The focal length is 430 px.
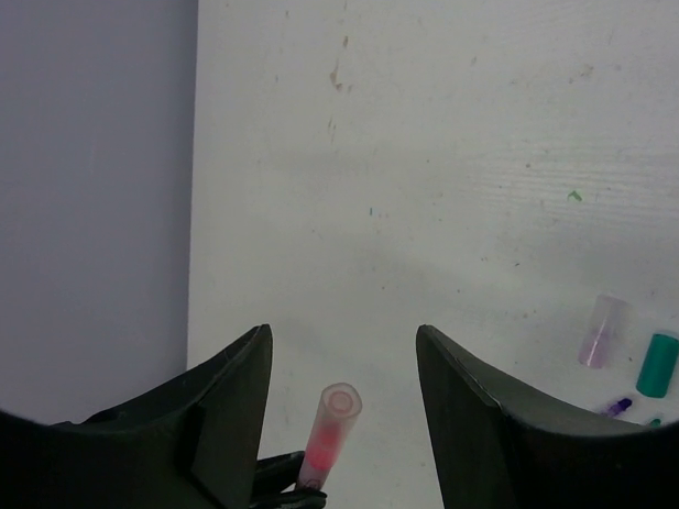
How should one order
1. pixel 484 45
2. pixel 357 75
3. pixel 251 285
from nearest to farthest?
1. pixel 484 45
2. pixel 357 75
3. pixel 251 285

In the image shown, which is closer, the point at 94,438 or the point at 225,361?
the point at 94,438

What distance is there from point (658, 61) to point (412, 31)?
0.551ft

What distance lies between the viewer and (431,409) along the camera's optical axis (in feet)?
0.39

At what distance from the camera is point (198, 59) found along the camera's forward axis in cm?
59.2

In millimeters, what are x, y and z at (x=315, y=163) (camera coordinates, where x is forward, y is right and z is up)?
(410, -23, 86)

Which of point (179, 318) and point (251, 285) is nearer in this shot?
point (251, 285)

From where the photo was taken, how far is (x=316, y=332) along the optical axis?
0.42 metres

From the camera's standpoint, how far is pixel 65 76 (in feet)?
1.78

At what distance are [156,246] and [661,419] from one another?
24.37 inches

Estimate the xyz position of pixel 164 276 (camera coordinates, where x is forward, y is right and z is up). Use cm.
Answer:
(65.7, -26.5, -3.4)

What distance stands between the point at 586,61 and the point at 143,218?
575 millimetres

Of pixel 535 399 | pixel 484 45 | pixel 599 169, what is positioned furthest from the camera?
pixel 484 45

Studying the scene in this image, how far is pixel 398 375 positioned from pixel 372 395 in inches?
1.51

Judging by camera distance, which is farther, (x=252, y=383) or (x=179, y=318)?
(x=179, y=318)

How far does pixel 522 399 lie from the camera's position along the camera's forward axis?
0.265ft

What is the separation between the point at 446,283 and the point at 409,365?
7.4cm

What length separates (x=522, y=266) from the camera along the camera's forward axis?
264 mm

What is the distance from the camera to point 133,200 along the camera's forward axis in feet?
2.01

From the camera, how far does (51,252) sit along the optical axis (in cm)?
55.8

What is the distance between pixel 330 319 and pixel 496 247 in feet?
0.59

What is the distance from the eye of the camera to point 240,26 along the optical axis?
0.51 m

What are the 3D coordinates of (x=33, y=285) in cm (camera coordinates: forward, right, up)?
(55.2, -39.0, -3.9)
